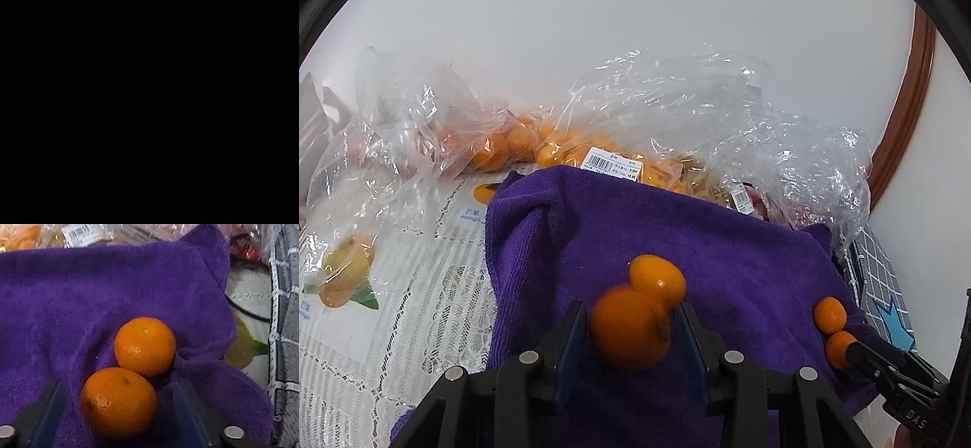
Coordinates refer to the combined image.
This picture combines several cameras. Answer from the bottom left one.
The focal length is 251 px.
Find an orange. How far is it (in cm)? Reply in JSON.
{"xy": [145, 346], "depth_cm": 14.9}
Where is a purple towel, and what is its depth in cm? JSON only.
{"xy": [40, 296], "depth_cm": 23.9}
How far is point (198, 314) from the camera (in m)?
0.171
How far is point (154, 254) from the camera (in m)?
0.226
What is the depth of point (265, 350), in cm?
17.4
